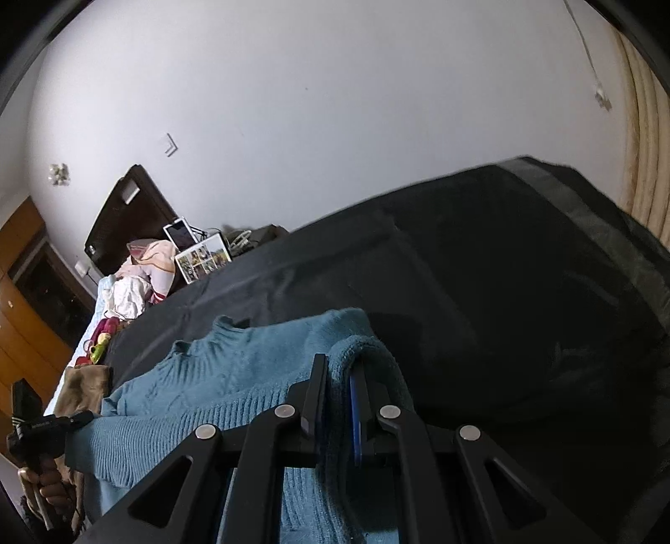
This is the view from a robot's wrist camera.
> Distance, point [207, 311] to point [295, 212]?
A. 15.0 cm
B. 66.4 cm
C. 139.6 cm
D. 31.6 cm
B
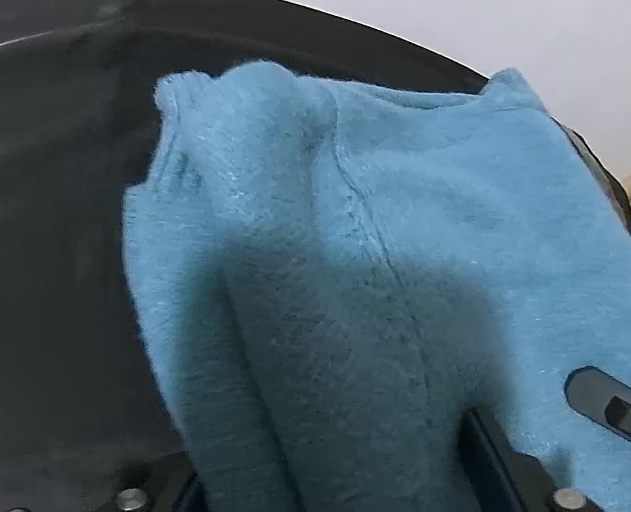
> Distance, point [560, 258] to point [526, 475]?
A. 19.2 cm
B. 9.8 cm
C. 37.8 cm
B
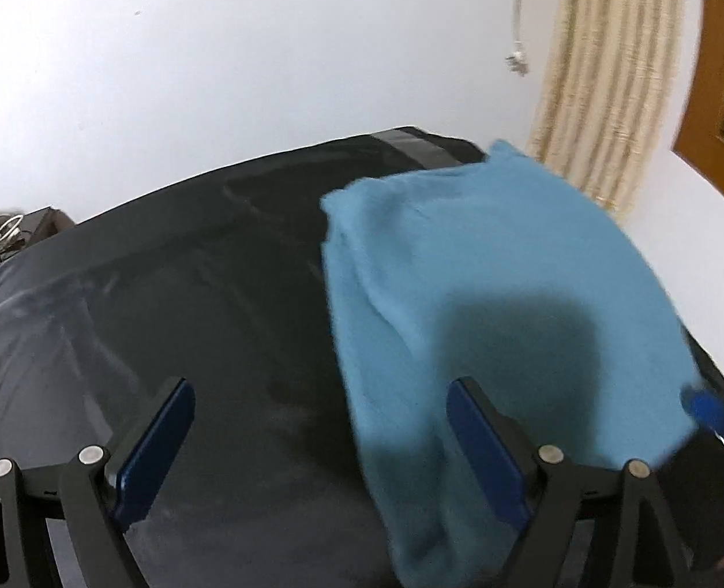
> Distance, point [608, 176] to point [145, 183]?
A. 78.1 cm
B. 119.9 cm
B
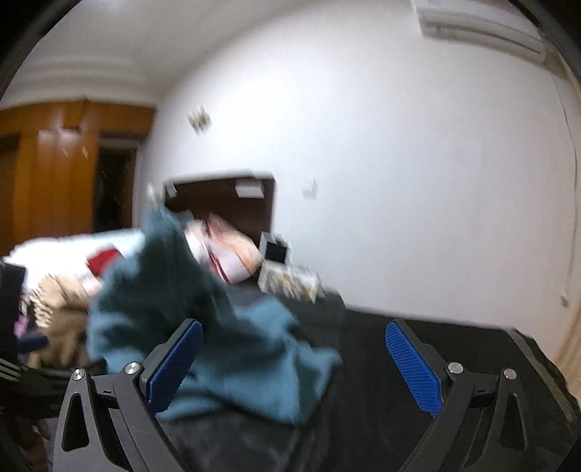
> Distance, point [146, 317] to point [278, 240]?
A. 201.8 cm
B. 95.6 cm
B
